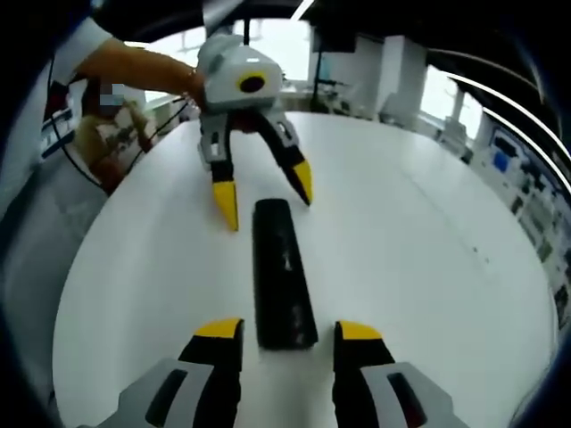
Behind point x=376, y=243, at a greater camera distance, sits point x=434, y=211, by 1.9 in.
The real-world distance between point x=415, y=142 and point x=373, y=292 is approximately 26.5 in.
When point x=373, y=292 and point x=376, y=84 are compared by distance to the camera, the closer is point x=373, y=292.
